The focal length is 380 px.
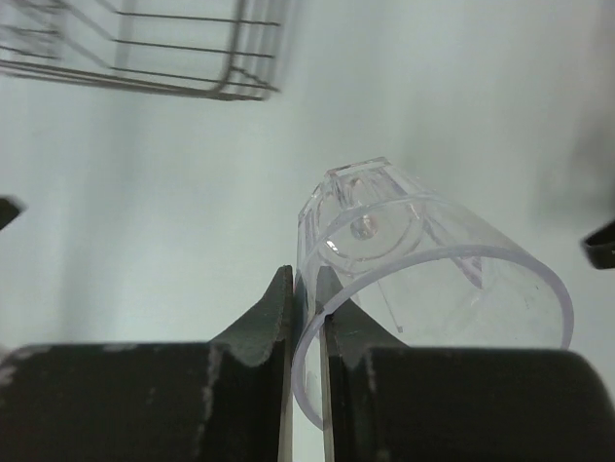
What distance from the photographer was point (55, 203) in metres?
0.522

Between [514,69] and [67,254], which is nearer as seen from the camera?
[514,69]

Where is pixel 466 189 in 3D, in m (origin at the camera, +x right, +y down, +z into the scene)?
(0.139, -0.036, 0.330)

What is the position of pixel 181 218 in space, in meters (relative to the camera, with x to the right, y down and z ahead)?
(-0.147, -0.014, 0.444)

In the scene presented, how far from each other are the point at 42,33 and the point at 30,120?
115 mm

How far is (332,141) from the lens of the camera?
1.219 feet

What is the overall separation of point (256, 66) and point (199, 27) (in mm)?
86

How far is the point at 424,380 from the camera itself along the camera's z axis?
3.3 cm

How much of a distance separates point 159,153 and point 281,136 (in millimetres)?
160

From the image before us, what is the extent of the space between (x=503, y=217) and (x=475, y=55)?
141 millimetres

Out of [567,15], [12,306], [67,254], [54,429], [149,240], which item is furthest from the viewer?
[12,306]

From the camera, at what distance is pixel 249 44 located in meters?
0.394

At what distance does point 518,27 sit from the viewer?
1.010 ft

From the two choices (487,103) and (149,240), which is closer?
(487,103)

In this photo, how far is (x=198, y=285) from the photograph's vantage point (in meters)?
0.442

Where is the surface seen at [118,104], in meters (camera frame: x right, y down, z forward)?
(-0.233, -0.155, 0.467)

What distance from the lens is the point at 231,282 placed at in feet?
1.392

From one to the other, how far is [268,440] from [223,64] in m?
0.409

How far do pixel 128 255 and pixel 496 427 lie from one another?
50.8 cm

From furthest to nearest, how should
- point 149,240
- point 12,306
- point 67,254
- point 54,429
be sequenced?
point 12,306 > point 67,254 > point 149,240 > point 54,429

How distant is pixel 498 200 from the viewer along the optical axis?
12.66 inches

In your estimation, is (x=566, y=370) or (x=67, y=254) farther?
(x=67, y=254)

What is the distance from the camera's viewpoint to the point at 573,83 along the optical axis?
0.973 ft
